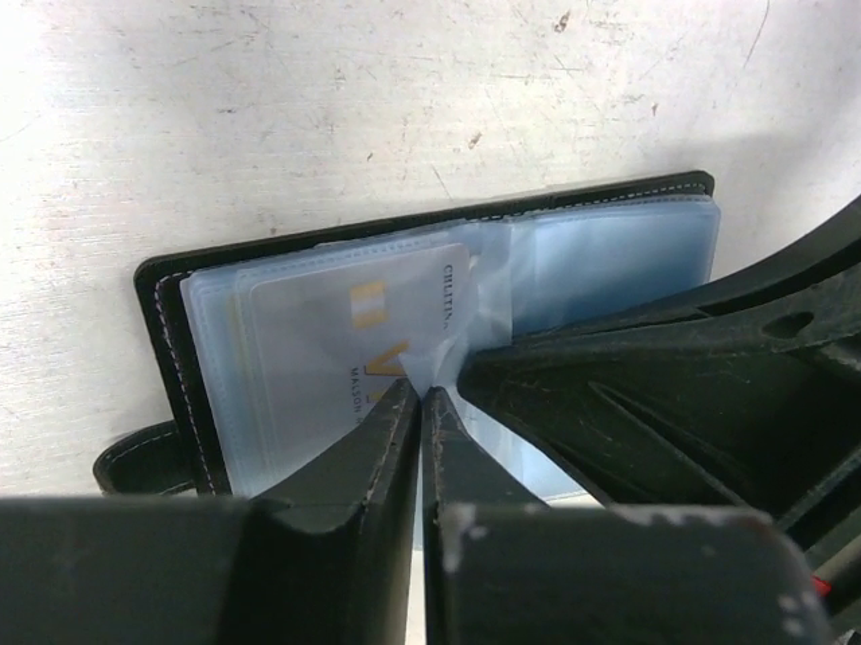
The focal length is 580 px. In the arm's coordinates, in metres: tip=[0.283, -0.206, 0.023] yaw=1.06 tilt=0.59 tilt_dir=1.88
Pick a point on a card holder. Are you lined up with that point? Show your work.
Card holder: at (164, 460)
Going straight down, the gripper lands at: (408, 379)
Offset right in the picture ~ -0.063 m
Offset up in the picture ~ -0.011 m
Picture right, in the arm's axes = (cos(yaw), sin(yaw)) = (cos(1.06), sin(1.06)) = (0.489, 0.872)
Picture up, in the arm's axes = (-sin(yaw), cos(yaw)) = (-0.872, 0.489)
Move = offset right * picture right + offset up * picture up = -0.063 * (0.489, 0.872) + (-0.011) * (-0.872, 0.489) = (-0.021, -0.060) m
Goal = tip + move = (0.283, -0.206) + (-0.021, -0.060) = (0.262, -0.266) m
Length of the move = sqrt((-0.021)**2 + (-0.060)**2) = 0.064 m
Lined up (within 0.02 m)? 0.064 >= 0.02, so no
